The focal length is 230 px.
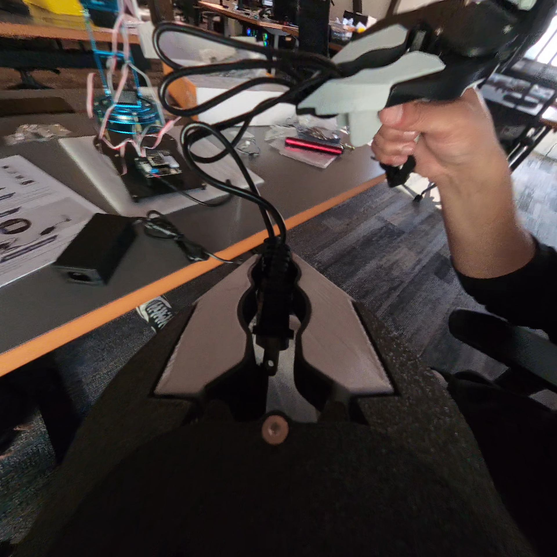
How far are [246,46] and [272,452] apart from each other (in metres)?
0.221

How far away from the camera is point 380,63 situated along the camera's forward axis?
184 millimetres

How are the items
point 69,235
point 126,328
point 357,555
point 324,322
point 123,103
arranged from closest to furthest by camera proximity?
point 357,555
point 324,322
point 69,235
point 123,103
point 126,328

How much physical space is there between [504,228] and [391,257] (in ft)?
4.665

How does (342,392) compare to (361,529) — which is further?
(342,392)

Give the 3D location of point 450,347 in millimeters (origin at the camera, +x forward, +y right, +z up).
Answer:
(1201, 886, -352)

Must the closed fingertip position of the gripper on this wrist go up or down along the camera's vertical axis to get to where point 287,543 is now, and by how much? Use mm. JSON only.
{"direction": "down", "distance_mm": 57}

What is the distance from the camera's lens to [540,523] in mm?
144

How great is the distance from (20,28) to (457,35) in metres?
1.513

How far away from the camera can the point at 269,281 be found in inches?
4.64

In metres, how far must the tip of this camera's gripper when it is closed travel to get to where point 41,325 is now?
0.281

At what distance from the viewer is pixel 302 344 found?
0.077 meters

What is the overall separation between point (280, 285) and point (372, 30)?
22.6 cm

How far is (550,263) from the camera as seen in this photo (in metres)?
0.279

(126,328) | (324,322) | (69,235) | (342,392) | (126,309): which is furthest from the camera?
(126,328)

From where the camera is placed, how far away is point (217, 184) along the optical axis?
0.146 metres

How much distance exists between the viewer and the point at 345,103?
0.172 meters

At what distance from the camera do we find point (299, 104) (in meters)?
0.178

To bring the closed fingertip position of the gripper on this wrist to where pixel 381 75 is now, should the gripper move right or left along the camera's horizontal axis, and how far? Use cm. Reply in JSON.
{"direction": "right", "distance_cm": 7.3}

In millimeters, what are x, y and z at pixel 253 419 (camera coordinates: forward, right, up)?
(103, -11, -62)

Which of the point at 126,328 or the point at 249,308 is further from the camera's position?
the point at 126,328

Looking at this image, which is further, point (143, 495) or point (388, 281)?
point (388, 281)

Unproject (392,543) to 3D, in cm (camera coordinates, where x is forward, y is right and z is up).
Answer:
(3.8, 1.8, -4.3)

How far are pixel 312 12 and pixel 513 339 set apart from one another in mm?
2768

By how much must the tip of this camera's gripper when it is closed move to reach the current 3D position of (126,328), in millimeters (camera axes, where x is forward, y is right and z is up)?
(824, -637, -225)

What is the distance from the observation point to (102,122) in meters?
0.421

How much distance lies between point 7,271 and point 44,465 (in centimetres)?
76.7
